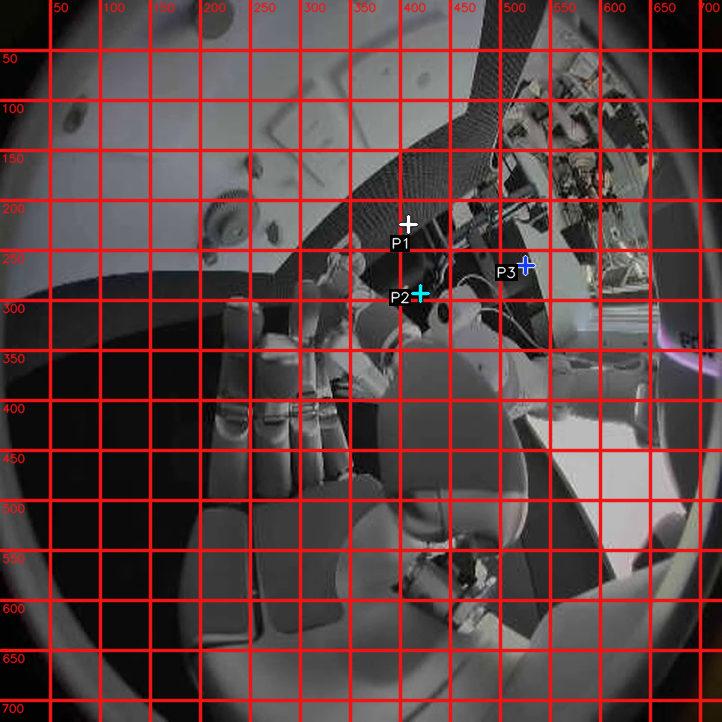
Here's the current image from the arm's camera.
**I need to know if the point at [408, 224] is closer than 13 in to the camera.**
no

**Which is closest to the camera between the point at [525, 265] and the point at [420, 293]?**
the point at [525, 265]

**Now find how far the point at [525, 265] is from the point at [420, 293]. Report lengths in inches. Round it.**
62 in

